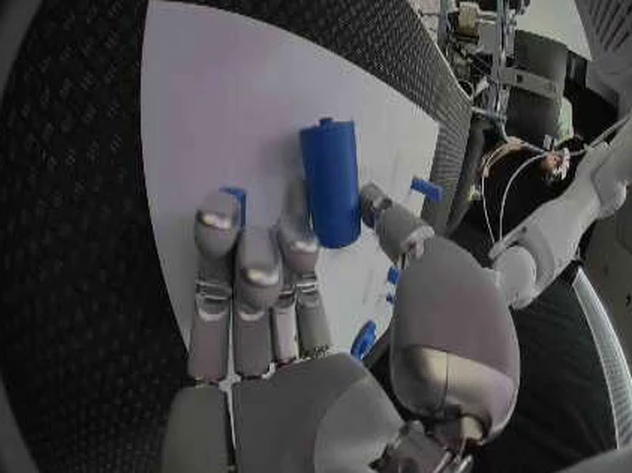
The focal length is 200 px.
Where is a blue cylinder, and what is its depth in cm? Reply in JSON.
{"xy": [327, 148], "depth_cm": 10.6}
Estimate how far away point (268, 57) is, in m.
0.09
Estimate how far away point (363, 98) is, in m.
0.15
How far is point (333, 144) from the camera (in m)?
0.10
